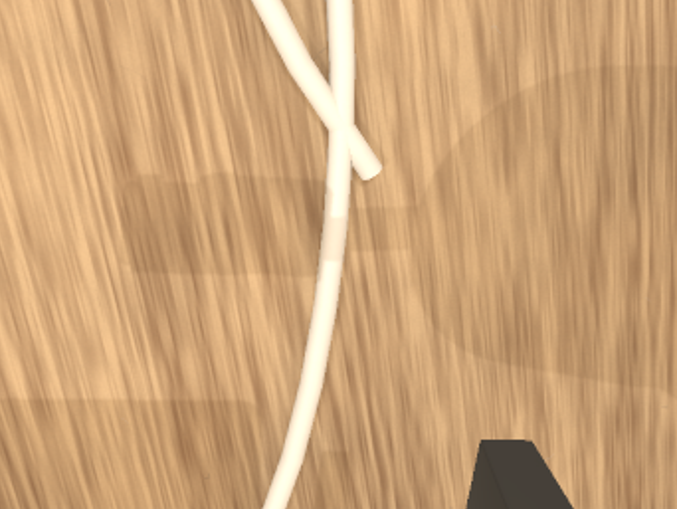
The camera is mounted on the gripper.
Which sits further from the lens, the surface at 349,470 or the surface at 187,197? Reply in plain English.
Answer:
It's the surface at 349,470.
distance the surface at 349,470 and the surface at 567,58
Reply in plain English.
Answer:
My estimate is 5.3 inches.
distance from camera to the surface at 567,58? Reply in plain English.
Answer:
It's 9.3 inches away.
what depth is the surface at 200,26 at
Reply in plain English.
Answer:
Roughly 8.2 inches.
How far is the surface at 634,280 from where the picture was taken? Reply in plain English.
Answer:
It's about 10.4 inches away.
